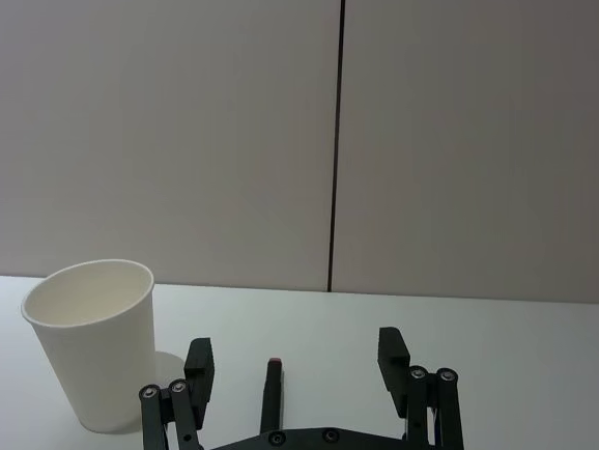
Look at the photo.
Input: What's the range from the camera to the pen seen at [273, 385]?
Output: The depth of the pen seen at [273, 385] is 33.1 cm.
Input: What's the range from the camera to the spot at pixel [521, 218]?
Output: The depth of the spot at pixel [521, 218] is 42.7 cm.
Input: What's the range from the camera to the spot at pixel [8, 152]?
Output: The depth of the spot at pixel [8, 152] is 43.5 cm.
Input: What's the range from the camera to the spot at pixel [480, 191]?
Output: The depth of the spot at pixel [480, 191] is 41.7 cm.
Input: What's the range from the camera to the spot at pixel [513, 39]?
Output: The depth of the spot at pixel [513, 39] is 35.7 cm.
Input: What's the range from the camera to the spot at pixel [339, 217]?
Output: The depth of the spot at pixel [339, 217] is 44.1 cm.
